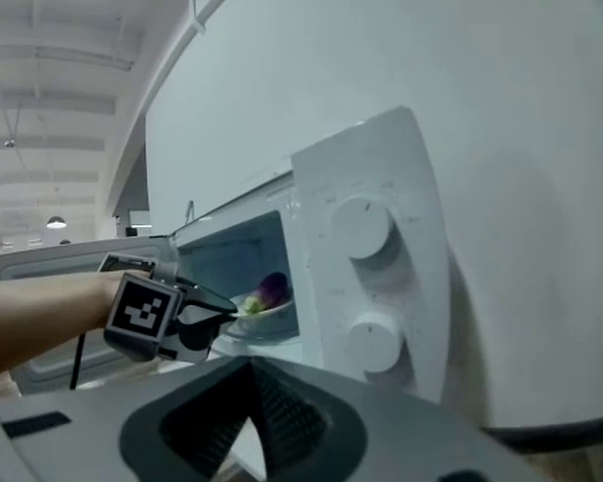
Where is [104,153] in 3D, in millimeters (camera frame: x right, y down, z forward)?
(-4042, -2000, 2883)

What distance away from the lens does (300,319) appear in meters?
0.202

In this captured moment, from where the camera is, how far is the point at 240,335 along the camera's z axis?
0.298 meters

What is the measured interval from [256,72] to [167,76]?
114.3 centimetres

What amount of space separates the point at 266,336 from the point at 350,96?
585 millimetres

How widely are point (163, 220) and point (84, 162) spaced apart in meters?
4.777

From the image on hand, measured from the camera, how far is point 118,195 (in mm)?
2619

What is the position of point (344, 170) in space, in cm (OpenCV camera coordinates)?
(3.0, -4.7, 13.7)

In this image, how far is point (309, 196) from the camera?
153mm

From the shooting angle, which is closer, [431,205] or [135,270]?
[431,205]

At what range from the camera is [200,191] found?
88.7 cm

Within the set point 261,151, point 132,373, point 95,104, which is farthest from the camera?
point 95,104

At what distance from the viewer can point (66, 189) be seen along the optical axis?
10.349ft

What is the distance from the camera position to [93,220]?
4.510 meters

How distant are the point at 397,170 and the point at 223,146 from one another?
0.834 m

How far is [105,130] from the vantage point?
257.4cm

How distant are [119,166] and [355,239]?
318.8cm

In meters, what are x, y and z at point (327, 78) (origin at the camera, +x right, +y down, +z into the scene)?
(0.093, -0.458, 0.510)

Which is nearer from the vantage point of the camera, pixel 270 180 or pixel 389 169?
pixel 389 169

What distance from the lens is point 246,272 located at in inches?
20.53

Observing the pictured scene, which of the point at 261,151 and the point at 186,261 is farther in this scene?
the point at 261,151

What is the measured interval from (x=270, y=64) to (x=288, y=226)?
2.455ft

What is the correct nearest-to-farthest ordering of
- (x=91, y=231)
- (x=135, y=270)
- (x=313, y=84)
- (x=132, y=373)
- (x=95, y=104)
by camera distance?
1. (x=135, y=270)
2. (x=132, y=373)
3. (x=313, y=84)
4. (x=95, y=104)
5. (x=91, y=231)
